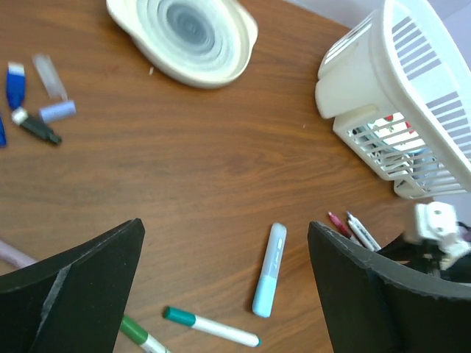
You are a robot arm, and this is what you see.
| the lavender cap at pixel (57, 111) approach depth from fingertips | 0.146 m |
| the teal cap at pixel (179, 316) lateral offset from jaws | Left by 0.053 m |
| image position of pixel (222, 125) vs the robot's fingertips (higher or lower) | Higher |
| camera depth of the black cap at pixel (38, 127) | 0.254 m |
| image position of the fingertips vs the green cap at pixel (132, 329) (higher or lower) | Higher |
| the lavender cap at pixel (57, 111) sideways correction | Left by 0.163 m |
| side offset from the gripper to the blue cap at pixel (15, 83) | Left by 0.190 m |
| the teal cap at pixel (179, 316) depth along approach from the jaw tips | 0.007 m |
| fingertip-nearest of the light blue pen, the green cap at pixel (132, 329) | The green cap |
